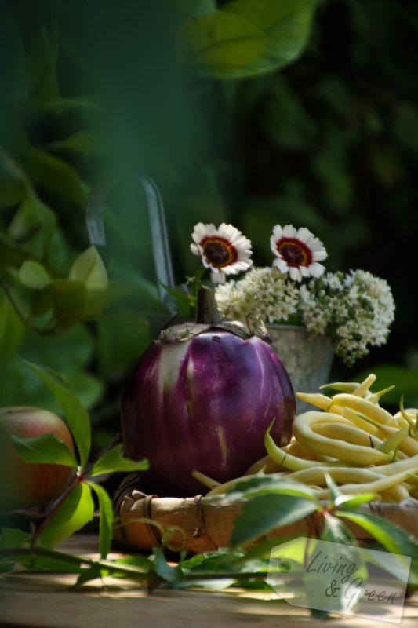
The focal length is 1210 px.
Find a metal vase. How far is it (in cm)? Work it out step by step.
Pixel: (303, 358)
Edge pixels: (288, 325), (313, 408)
Span in the image = √((313 − 288)² + (408 − 325)²) = 87 px
Actual span ≈ 7.0 cm
Depth = focal length × actual span ÷ span in the image = 1210 × 7.0 ÷ 87 = 97.4 cm
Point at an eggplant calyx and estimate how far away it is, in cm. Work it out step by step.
Pixel: (212, 323)
Edge pixels: (160, 332), (262, 322)
Span in the image = √((262 − 160)² + (332 − 322)²) = 102 px
Actual span ≈ 7.1 cm
Depth = focal length × actual span ÷ span in the image = 1210 × 7.1 ÷ 102 = 84.2 cm
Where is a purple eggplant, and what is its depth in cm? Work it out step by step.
Pixel: (205, 405)
Edge pixels: (142, 476), (269, 345)
Span in the image = √((269 − 142)² + (476 − 345)²) = 182 px
Actual span ≈ 12.2 cm
Depth = focal length × actual span ÷ span in the image = 1210 × 12.2 ÷ 182 = 81.1 cm
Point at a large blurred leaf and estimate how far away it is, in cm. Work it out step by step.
Pixel: (69, 409)
Edge pixels: (36, 364), (89, 452)
Span in the image = √((89 − 36)² + (452 − 364)²) = 103 px
Actual span ≈ 5.3 cm
Depth = focal length × actual span ÷ span in the image = 1210 × 5.3 ÷ 103 = 62.3 cm
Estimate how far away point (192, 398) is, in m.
0.80
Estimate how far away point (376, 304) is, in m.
0.99
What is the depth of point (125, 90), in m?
0.42
